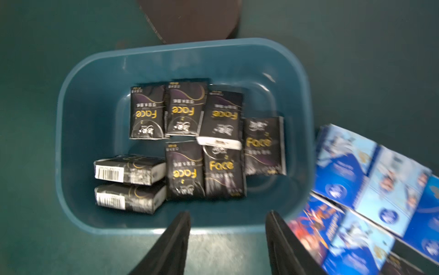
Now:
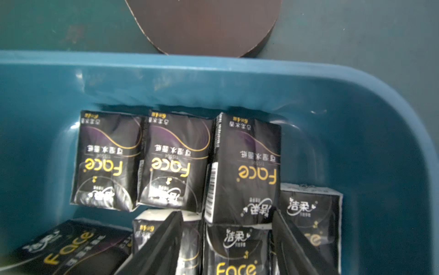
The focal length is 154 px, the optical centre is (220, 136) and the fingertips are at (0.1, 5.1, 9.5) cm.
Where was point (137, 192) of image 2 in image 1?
[165, 128]
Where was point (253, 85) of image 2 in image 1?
[220, 55]
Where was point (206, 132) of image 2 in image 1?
[201, 89]
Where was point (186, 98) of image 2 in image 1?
[188, 72]
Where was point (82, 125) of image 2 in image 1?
[132, 93]
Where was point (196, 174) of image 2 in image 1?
[197, 113]
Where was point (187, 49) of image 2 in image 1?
[186, 42]
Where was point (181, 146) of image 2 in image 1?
[188, 98]
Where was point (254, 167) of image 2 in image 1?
[223, 111]
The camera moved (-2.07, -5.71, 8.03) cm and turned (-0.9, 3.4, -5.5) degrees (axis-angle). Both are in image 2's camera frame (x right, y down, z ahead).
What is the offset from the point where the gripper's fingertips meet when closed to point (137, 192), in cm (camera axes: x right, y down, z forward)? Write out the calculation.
Match in image 1: (165, 128)
Lens distortion: small
Corrected for the turn = (165, 128) rotated by (0.9, -3.4, 5.5) degrees = (156, 120)
Parallax in y = 120 − 192 = -72 px
Pixels from centre = 120 − 136 = -16 px
Depth = (focal length × move down − pixels from centre × move ahead) ÷ parallax = (154 × (-5.71) − (-16) × 8.03) ÷ (-72) = (-879.34 − (-128.48)) ÷ (-72) = -750.86 ÷ (-72) = 10.4 cm
Right of the camera ≈ -5.6 cm
Down from the camera ≈ 3.6 cm
From the fingertips = (right, down, depth) − fingertips = (-5.6, 3.6, 10.4) − (0.1, 5.1, 9.5) = (-5.7, -1.5, 0.9) cm
Between the fingers? no
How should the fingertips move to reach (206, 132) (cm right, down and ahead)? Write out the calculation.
Match in image 1: (201, 89)
Lens distortion: small, but non-square pixels can throw off triangulation
Depth by eye ≈ 10.7 cm
Right of the camera = (x − centre x) × depth ÷ focal length = (206 − 220) × 10.7 ÷ 154 = -1.0 cm
Down from the camera = (y − centre y) × depth ÷ focal length = (132 − 136) × 10.7 ÷ 154 = -0.3 cm
From the fingertips = (right, down, depth) − fingertips = (-1.0, -0.3, 10.7) − (0.1, 5.1, 9.5) = (-1.1, -5.4, 1.2) cm
Between the fingers? no
